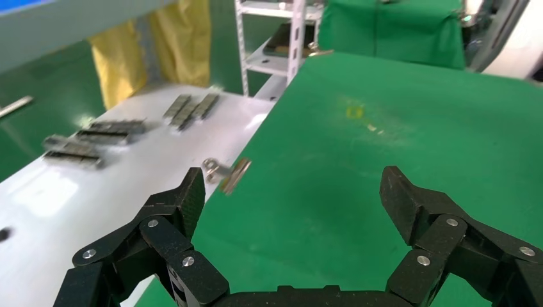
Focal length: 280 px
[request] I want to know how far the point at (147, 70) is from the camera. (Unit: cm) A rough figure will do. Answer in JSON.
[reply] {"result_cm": 70}
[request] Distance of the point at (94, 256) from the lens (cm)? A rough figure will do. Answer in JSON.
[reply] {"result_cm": 9}
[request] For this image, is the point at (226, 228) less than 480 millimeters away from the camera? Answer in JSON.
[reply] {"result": true}
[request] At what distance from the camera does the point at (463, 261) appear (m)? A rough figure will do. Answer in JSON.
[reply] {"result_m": 0.10}
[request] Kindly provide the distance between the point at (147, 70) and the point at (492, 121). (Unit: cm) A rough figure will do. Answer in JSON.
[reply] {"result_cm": 75}
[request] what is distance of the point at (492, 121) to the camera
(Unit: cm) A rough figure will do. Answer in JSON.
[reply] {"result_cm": 50}
